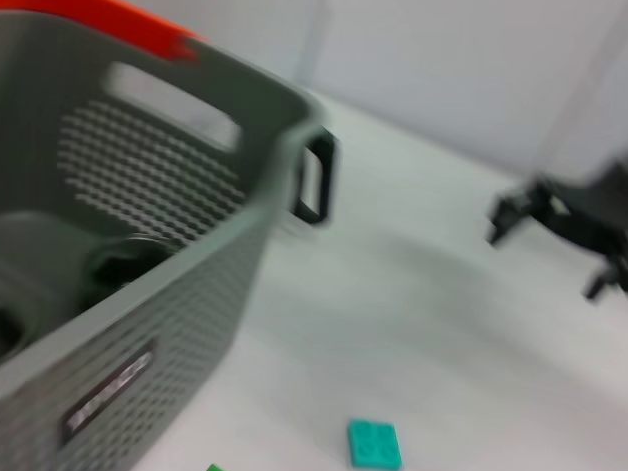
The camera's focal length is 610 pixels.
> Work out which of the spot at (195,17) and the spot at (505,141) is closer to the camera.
The spot at (195,17)
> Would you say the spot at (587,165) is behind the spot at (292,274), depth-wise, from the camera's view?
Yes
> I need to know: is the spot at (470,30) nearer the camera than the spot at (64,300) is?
No
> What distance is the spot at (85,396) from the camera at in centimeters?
25.3 cm
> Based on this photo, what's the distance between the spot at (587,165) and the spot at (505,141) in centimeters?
11.4 cm
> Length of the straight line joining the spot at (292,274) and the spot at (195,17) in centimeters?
35.6 cm
